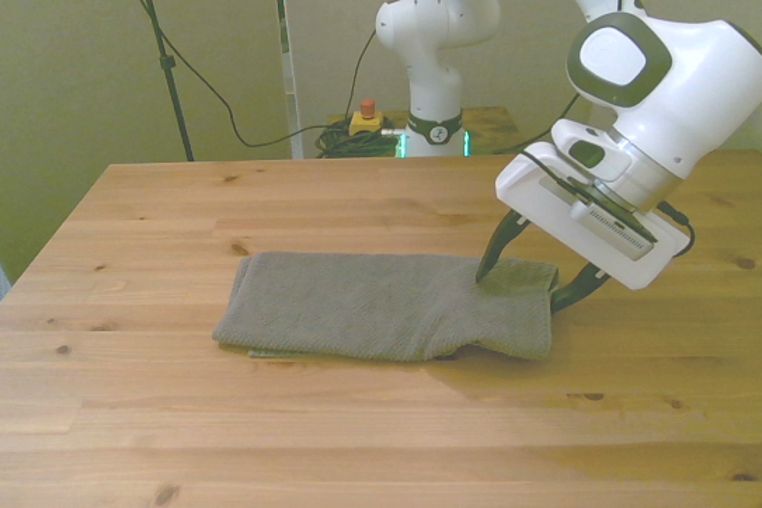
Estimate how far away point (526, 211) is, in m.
0.587
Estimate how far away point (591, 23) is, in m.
0.569
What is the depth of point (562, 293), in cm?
62.5
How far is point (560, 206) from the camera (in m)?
0.577
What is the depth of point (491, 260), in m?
0.623
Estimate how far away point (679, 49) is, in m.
0.512
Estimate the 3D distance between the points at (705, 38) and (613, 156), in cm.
12.8
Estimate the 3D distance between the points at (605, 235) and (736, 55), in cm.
20.3
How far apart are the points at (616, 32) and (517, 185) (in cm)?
17.6
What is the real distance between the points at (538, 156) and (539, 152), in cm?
0.4
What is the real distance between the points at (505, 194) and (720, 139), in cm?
19.8
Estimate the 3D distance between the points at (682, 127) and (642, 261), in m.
0.154
